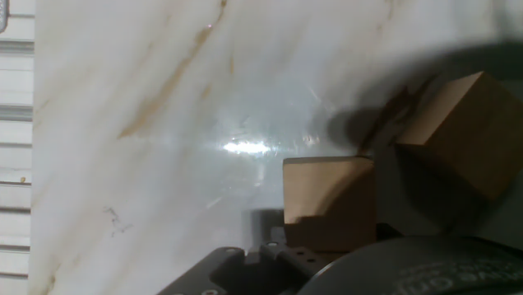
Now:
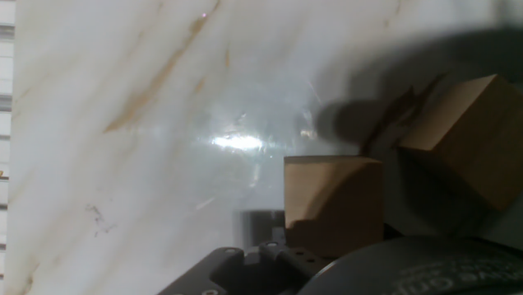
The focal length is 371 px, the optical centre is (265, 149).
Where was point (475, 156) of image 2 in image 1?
[466, 150]
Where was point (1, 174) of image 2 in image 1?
[23, 180]
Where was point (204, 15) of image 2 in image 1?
[209, 26]
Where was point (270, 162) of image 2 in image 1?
[273, 163]
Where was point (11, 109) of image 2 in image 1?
[32, 119]
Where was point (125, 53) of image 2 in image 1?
[136, 64]
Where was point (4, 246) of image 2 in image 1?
[28, 248]
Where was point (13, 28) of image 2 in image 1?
[33, 43]
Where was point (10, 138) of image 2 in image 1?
[31, 146]
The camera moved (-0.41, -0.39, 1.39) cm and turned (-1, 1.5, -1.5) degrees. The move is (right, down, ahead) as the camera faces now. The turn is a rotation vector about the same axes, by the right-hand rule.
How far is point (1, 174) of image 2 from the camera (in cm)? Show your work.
Same point in image 1: (23, 180)
Lens distortion: small
With the camera's turn undone = (23, 180) rotated by (1, -1.5, 1.5) degrees = (9, 167)
Disparity in x = 9 - 1 = 8 px, too small to triangulate
Depth ~ 24.4 cm
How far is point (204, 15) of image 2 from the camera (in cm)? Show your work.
Same point in image 1: (209, 26)
Lens distortion: small
With the camera's turn undone = (209, 26) rotated by (1, -1.5, 1.5) degrees = (202, 17)
Disparity in x = 202 - 204 = -2 px, too small to triangulate
Depth ~ 23.5 cm
